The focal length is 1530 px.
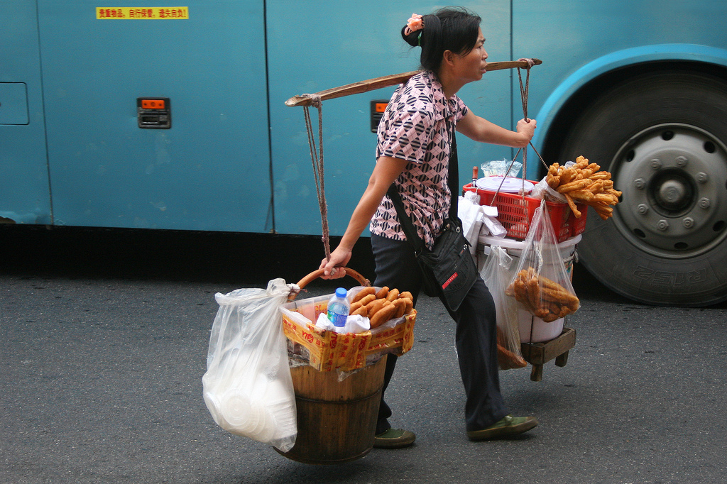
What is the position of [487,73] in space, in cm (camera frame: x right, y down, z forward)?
(71, -96, 873)

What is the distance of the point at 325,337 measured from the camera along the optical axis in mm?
4684

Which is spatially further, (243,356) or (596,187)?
(596,187)

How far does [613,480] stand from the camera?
537cm

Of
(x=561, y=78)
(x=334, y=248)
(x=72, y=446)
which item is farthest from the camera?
(x=334, y=248)

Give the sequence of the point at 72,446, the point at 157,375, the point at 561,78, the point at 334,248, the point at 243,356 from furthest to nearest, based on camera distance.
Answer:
1. the point at 334,248
2. the point at 561,78
3. the point at 157,375
4. the point at 72,446
5. the point at 243,356

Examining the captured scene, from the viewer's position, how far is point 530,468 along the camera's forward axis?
5.59 metres

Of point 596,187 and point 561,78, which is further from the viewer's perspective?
point 561,78

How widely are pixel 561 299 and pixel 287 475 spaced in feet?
4.88

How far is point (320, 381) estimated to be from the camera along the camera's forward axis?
199 inches

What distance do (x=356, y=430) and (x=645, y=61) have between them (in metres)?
3.76

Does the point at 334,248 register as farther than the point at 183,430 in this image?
Yes

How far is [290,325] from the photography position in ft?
16.4

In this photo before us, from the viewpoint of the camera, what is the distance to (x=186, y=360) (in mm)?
7672

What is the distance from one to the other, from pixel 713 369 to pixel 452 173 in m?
2.01

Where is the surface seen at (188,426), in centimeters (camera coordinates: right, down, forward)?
(-72, 76, 633)

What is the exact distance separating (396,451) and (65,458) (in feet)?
4.16

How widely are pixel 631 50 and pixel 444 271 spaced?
3.19 meters

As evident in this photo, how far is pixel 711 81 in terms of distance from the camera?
832cm

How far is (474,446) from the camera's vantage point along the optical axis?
5.97m

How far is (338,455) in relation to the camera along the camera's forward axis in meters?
5.23

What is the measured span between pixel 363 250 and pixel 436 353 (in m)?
3.82

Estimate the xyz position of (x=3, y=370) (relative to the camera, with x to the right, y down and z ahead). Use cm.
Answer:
(-176, 63, 752)
